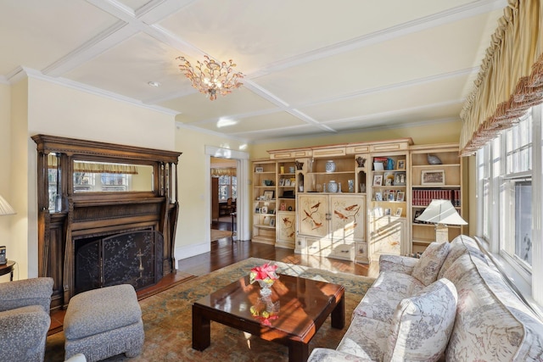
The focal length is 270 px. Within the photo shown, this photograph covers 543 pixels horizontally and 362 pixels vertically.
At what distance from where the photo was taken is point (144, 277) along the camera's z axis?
144 inches

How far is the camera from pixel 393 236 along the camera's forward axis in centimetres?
479

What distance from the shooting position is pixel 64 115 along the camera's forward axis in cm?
308

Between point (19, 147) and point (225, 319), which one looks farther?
point (19, 147)

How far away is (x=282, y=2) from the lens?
1730 mm

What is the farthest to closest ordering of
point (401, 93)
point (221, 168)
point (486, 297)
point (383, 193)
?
1. point (221, 168)
2. point (383, 193)
3. point (401, 93)
4. point (486, 297)

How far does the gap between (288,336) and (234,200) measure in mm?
10240

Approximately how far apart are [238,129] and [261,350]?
4.12 m

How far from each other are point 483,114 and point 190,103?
11.1 ft

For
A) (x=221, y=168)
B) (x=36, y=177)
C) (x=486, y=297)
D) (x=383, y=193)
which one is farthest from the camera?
(x=221, y=168)

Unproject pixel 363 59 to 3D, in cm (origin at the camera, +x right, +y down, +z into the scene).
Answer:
(86, -113, 249)

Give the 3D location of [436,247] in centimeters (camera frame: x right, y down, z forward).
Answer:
(165, 67, 267)

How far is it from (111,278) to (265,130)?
3683 mm

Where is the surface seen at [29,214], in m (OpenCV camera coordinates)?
(-2.60, 0.36, 2.87)

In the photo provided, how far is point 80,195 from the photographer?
3.14 m

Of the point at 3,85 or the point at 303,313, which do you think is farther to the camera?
the point at 3,85

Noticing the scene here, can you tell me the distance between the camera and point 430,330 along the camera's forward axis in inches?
50.1

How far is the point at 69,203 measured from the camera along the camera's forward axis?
9.61 ft

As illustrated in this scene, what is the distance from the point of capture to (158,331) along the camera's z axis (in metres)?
2.53

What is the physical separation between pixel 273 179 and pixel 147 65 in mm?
4540

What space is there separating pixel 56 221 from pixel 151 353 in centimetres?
184

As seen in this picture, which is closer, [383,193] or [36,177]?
[36,177]

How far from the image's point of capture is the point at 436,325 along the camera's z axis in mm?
1284
